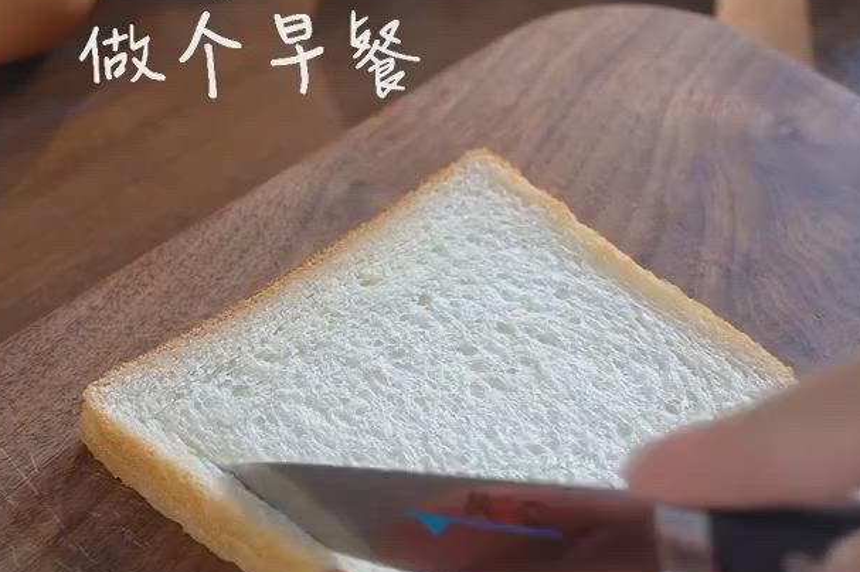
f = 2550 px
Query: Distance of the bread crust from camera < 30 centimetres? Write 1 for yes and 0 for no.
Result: 0
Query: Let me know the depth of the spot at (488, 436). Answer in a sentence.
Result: In this image, the depth of the spot at (488, 436) is roughly 46.9 centimetres.
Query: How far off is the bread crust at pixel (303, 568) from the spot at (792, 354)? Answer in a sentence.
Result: Taking depth into account, the spot at (792, 354) and the bread crust at pixel (303, 568) are 10.9 centimetres apart.
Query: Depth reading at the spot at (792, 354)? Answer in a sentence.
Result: The spot at (792, 354) sits 49.3 centimetres from the camera.
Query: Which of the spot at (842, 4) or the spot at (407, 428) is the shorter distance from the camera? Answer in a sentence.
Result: From the camera's viewpoint, the closer of the spot at (842, 4) and the spot at (407, 428) is the spot at (407, 428).
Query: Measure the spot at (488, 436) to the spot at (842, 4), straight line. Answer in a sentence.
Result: Taking depth into account, the spot at (488, 436) and the spot at (842, 4) are 17.4 centimetres apart.
